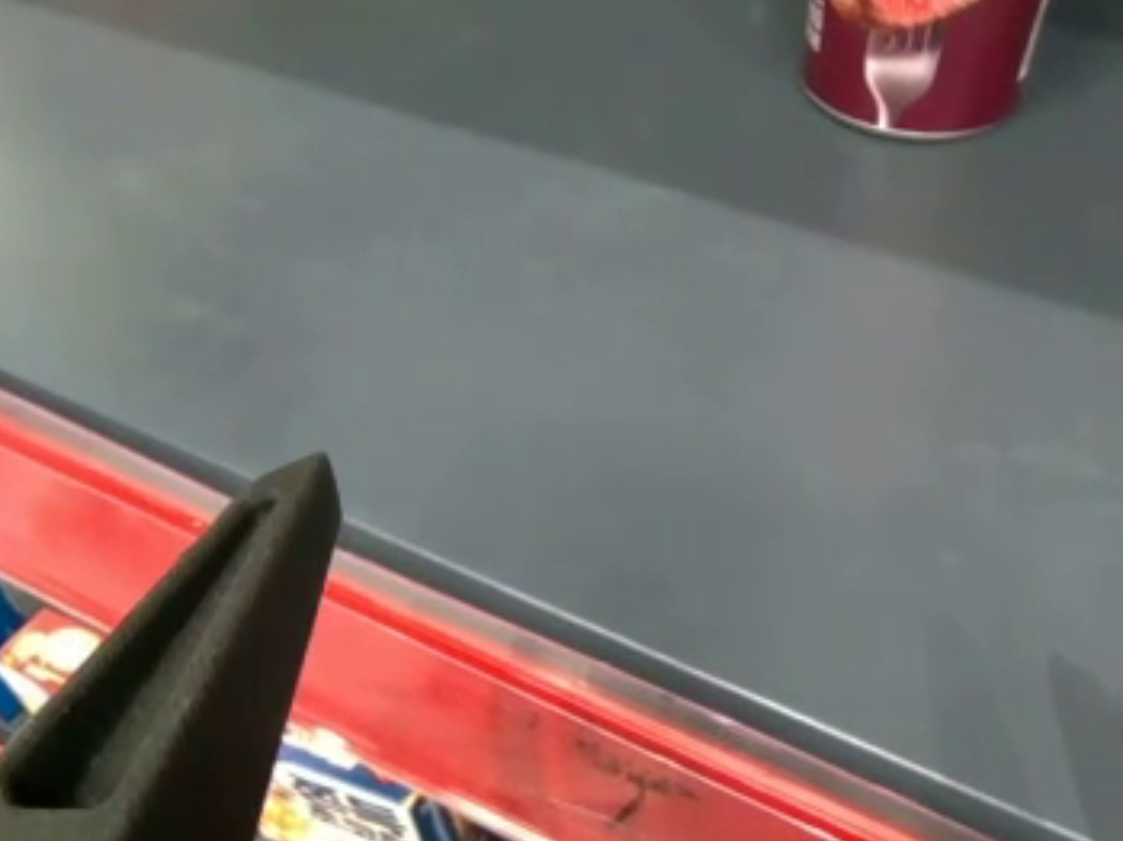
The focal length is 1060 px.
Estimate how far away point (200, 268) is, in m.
0.243
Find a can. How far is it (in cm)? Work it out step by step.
Position in the image: (922, 14)
Endpoints: (806, 43), (1034, 43)
Apparent span = 1034 - 806 = 228 px
Actual span ≈ 5.9 cm
Distance = focal length × actual span / apparent span = 1060 × 5.9 / 228 = 27.4 cm
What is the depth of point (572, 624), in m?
0.174
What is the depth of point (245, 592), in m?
0.096
